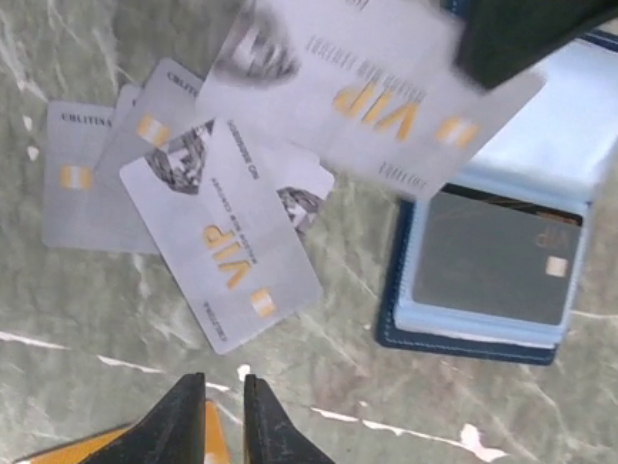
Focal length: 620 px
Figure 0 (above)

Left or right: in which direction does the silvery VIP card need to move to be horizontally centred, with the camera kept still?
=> right
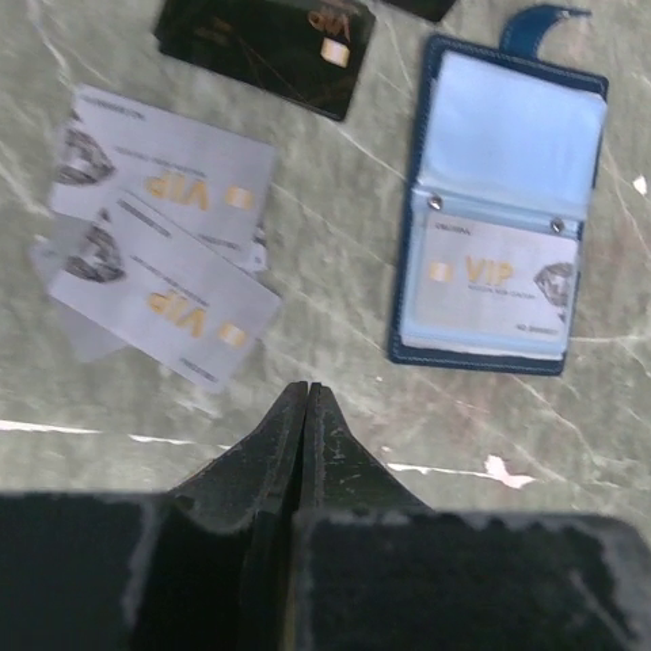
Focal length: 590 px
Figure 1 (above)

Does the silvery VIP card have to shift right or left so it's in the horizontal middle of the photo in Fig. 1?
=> right
